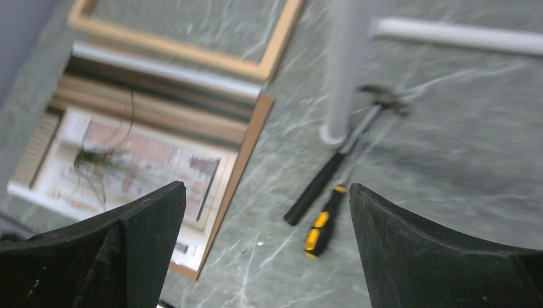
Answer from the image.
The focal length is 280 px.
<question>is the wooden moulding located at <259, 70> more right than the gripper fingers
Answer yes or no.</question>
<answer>No.</answer>
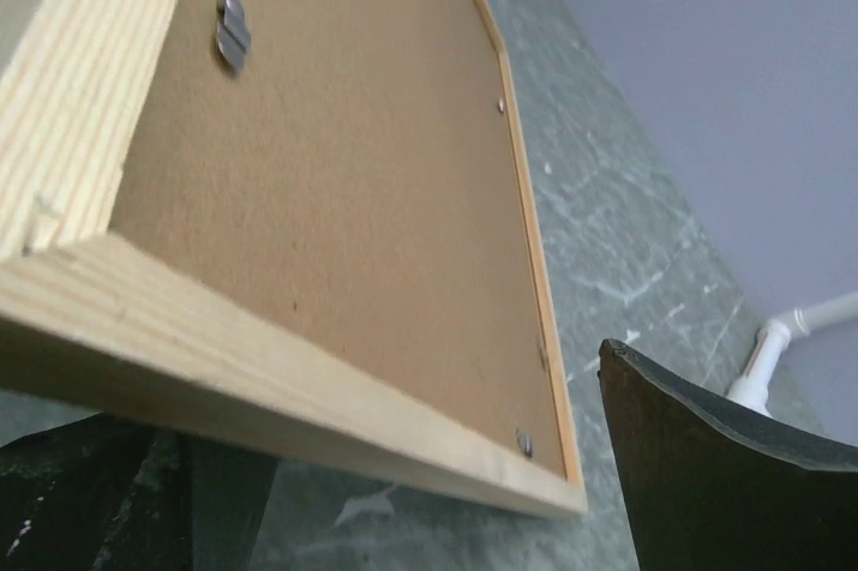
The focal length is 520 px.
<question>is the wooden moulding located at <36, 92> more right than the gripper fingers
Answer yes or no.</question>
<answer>No.</answer>
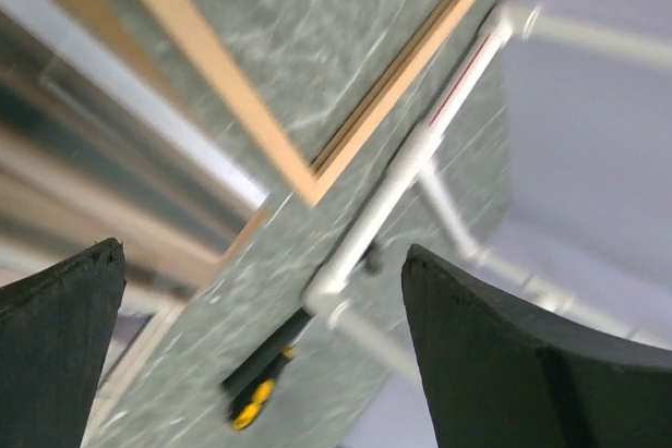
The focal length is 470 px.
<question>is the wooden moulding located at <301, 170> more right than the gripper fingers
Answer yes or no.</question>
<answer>Yes.</answer>
